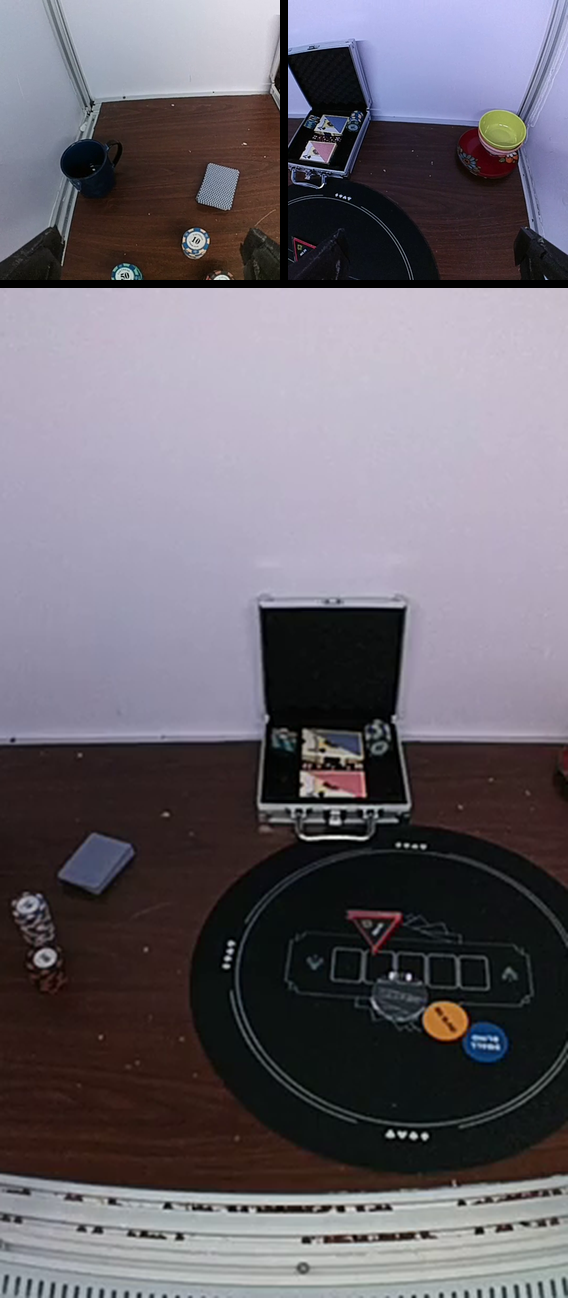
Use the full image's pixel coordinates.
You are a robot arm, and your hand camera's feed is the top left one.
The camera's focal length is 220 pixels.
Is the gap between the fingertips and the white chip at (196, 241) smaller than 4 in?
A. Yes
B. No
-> B
